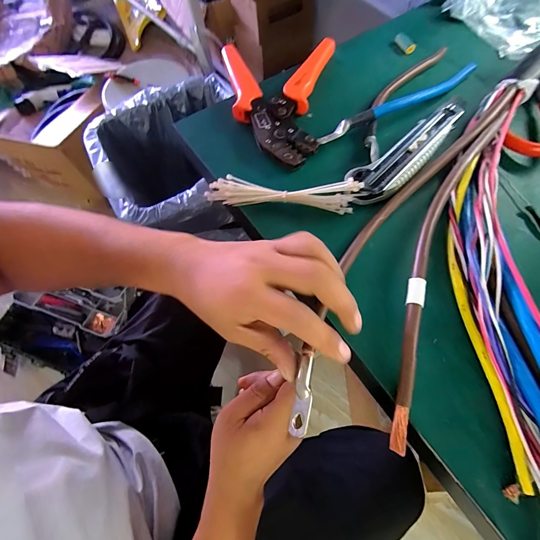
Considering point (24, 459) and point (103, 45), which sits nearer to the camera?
point (24, 459)

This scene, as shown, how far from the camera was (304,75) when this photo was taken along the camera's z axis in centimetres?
32.6

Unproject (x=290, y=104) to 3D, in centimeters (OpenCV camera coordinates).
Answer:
(2.1, -17.2, 31.3)

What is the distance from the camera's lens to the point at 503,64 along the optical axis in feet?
1.17

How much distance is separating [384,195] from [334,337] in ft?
0.47

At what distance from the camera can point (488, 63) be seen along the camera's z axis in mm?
359

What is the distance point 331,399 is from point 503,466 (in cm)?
82.3

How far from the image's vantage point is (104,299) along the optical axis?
952 millimetres

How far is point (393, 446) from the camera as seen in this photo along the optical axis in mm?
198

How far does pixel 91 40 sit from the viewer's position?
5.824 feet

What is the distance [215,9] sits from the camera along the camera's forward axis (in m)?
1.34

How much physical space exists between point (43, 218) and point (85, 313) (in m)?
0.83

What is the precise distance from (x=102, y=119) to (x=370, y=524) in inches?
38.84

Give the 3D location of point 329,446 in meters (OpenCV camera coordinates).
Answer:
(0.091, 0.269, 0.458)

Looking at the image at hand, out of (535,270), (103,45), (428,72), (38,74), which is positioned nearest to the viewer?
(535,270)

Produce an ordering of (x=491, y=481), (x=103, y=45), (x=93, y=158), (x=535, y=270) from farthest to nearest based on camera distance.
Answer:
(x=103, y=45) → (x=93, y=158) → (x=535, y=270) → (x=491, y=481)

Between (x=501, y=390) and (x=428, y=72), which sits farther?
(x=428, y=72)

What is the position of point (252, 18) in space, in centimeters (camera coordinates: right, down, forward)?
(-7.0, -98.2, 117.7)

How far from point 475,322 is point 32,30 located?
7.949 ft

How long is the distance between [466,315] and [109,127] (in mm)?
902

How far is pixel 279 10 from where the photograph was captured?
114.4 centimetres

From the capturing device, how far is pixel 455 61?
0.35 metres

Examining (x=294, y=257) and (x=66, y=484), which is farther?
(x=66, y=484)
